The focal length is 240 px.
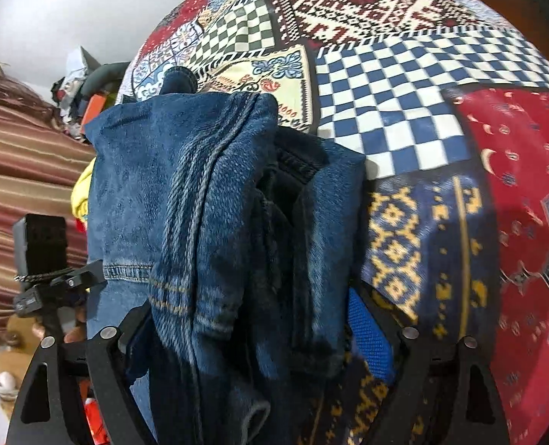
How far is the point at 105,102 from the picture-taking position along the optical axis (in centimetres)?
107.7

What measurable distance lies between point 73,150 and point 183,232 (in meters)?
1.990

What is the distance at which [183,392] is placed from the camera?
7.1 cm

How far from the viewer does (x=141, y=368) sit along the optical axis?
0.066m

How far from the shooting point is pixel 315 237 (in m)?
0.101

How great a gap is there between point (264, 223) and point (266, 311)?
3.6cm

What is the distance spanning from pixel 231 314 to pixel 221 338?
0.44 inches

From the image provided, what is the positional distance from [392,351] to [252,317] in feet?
0.180

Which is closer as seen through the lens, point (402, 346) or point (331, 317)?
point (402, 346)

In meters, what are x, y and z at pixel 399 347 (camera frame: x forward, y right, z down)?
(0.065, 0.045, 0.043)

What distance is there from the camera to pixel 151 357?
0.075 m

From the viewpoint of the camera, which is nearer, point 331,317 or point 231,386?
point 231,386

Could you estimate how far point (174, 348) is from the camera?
7.6 cm

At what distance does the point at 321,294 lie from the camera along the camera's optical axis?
98 millimetres

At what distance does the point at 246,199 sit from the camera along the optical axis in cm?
8.6

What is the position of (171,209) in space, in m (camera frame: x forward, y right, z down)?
(0.081, -0.038, -0.005)

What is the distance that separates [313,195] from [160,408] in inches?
4.57

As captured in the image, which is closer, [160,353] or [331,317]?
[160,353]

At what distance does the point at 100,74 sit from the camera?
0.962 m

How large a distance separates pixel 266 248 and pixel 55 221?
0.998ft

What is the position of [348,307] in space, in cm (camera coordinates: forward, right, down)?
(10.2, 3.6, 4.0)
